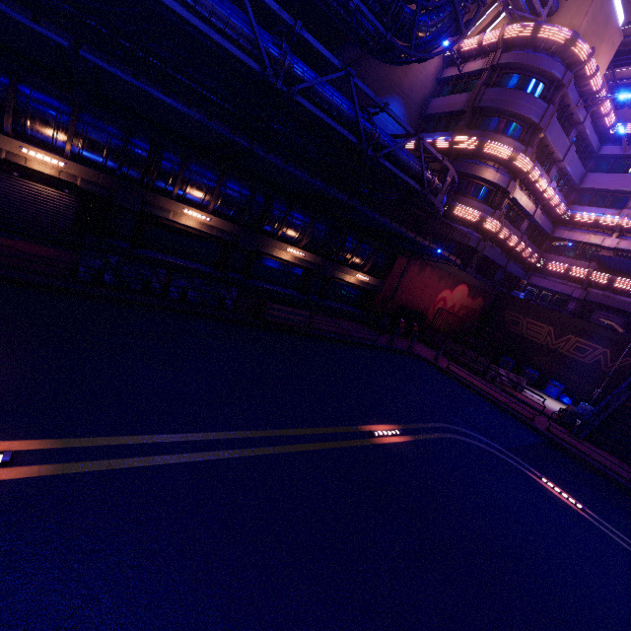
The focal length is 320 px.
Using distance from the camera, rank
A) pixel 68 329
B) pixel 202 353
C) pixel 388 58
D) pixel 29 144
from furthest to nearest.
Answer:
pixel 388 58
pixel 29 144
pixel 202 353
pixel 68 329

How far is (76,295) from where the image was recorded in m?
9.00

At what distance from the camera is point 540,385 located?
2478 cm

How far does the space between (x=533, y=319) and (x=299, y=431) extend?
1043 inches

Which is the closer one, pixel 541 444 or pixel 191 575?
pixel 191 575

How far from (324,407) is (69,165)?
1165 cm

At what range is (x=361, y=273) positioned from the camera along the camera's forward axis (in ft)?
63.4

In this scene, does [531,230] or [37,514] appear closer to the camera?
[37,514]

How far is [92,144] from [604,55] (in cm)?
3619

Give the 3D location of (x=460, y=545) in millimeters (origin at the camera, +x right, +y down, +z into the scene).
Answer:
(2607, 4127, 5656)

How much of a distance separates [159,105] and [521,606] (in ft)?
44.2

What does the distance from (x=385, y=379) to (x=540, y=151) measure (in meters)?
24.7

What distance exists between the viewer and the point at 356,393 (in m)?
10.2

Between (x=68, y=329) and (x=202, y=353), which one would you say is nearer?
(x=68, y=329)

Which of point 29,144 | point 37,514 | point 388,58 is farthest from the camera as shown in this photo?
point 388,58

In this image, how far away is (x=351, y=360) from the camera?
43.8ft

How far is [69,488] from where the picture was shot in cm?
394

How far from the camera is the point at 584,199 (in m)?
29.1

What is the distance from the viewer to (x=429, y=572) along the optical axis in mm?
4859

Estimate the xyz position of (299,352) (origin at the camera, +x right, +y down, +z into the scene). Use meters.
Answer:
(-0.61, 1.38, 11.75)

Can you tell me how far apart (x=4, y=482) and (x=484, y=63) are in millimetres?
33523

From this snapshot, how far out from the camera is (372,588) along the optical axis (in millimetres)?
4262

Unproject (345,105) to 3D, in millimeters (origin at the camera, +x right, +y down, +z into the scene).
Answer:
(1283, -8981, 13461)
